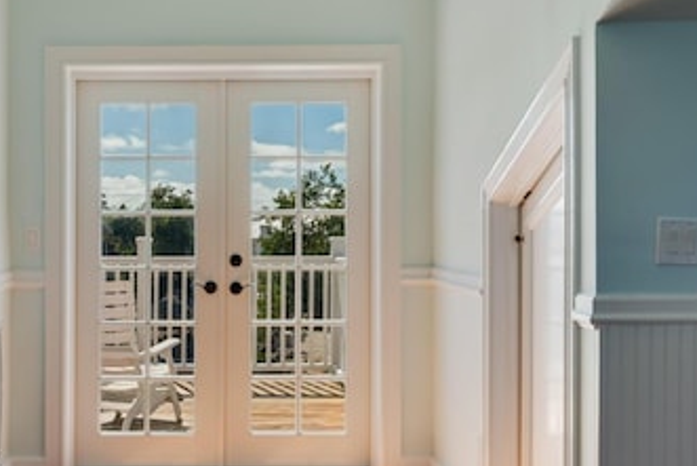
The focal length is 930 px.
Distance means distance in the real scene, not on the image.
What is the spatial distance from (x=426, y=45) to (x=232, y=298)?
4.77 feet

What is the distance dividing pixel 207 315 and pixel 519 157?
6.22 ft

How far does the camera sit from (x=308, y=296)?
14.6 feet

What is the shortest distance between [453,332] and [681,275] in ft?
5.21

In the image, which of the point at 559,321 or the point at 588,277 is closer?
the point at 588,277

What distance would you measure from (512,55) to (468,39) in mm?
619

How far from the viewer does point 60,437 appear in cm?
408

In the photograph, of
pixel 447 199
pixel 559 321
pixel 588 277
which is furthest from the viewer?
pixel 447 199

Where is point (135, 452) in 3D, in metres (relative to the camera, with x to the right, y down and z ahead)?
(-1.01, 1.04, 4.33)

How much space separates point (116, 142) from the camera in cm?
432

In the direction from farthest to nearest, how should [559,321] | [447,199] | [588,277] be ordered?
[447,199], [559,321], [588,277]

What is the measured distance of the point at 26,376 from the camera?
160 inches

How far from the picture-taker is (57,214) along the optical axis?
4077 millimetres

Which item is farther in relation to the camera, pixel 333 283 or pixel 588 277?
pixel 333 283

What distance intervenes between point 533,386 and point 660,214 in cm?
99

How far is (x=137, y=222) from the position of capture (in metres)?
4.33

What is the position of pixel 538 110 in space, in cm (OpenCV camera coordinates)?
(54, -35, 284)

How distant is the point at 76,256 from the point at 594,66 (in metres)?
2.69

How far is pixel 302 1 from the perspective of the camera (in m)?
4.23

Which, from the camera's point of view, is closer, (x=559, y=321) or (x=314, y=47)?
(x=559, y=321)

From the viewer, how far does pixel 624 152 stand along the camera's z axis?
2427mm

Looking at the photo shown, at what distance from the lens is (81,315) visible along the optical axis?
4.29 meters

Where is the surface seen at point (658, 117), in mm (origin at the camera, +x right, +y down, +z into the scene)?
(753, -284, 2436)
